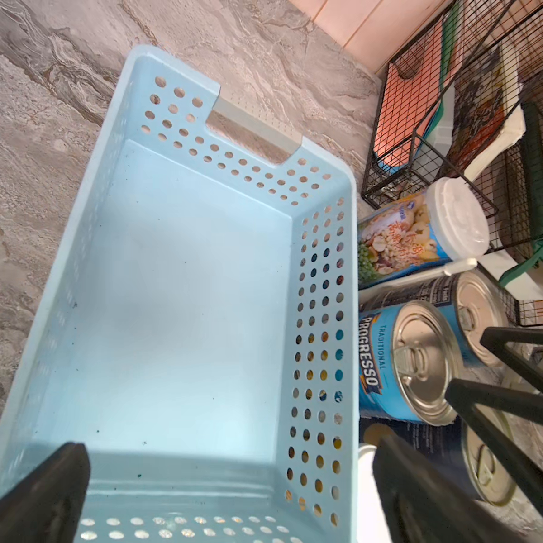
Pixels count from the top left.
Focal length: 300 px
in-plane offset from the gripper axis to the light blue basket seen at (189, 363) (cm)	left: 3.5 / down: 8.4
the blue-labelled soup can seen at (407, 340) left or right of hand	right
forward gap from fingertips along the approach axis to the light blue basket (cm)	13.0
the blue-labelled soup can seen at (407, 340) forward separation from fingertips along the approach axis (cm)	11.5
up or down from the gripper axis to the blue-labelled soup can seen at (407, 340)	down
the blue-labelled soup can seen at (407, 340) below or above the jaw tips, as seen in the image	above
